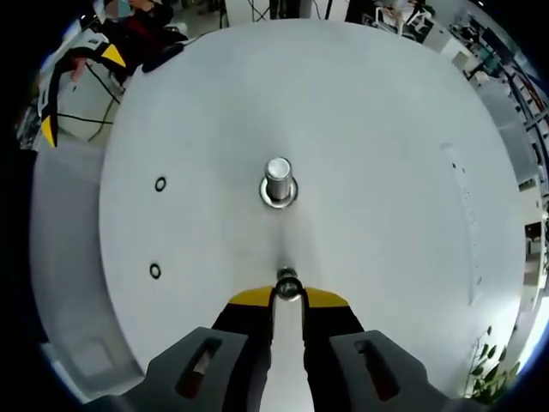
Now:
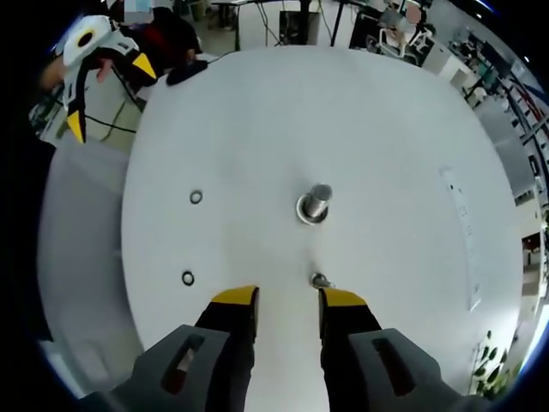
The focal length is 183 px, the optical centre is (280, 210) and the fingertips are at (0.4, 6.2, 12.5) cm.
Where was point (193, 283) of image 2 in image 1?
[160, 276]
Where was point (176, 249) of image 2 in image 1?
[144, 240]
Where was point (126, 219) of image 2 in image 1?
[103, 213]
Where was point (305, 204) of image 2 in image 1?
[268, 185]
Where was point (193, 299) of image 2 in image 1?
[162, 294]
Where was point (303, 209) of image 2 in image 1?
[267, 191]
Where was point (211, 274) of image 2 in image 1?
[177, 267]
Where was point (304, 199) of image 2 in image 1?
[266, 180]
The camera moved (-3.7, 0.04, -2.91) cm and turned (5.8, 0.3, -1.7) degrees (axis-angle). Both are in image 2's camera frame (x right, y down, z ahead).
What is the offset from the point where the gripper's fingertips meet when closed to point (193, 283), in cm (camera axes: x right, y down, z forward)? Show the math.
In image 1: (160, 276)
Lens distortion: too large to triangulate
Estimated depth ≈ 18.9 cm
Right of the camera ≈ -10.4 cm
Down from the camera ≈ 8.8 cm
Offset = (right, down, depth) − fingertips = (-10.4, 8.8, 18.9) − (0.4, 6.2, 12.5) = (-10.8, 2.6, 6.4) cm
Between the fingers? no
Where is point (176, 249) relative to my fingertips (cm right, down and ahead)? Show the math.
In image 1: (144, 240)
Lens distortion: too large to triangulate
Estimated depth ≈ 20.0 cm
Right of the camera ≈ -13.2 cm
Down from the camera ≈ 4.9 cm
Offset = (right, down, depth) − fingertips = (-13.2, 4.9, 20.0) − (0.4, 6.2, 12.5) = (-13.6, -1.3, 7.5) cm
Between the fingers? no
